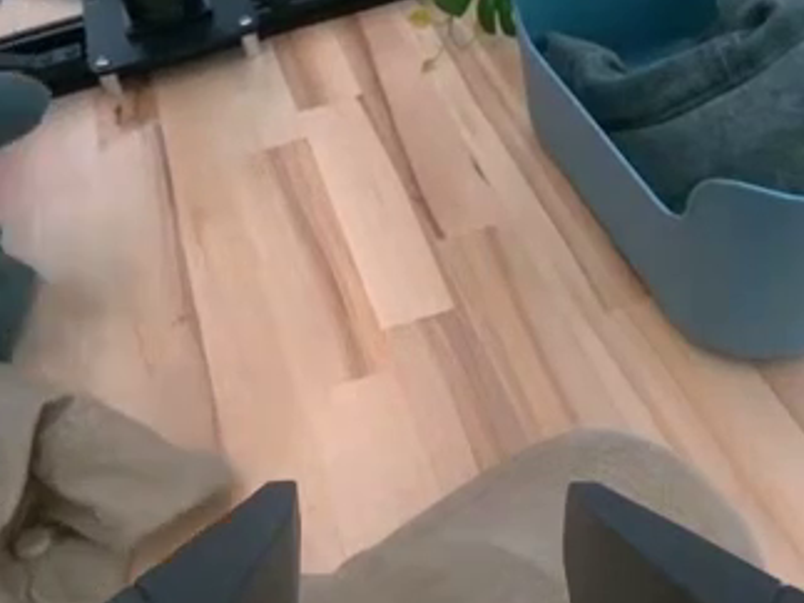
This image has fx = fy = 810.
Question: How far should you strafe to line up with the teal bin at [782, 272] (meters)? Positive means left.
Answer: -0.155

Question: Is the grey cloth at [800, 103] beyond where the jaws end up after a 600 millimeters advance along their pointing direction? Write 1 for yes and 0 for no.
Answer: 0

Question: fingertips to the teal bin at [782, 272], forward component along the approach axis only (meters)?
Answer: 0.219

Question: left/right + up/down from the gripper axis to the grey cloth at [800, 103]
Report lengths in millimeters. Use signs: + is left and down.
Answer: -182, -45

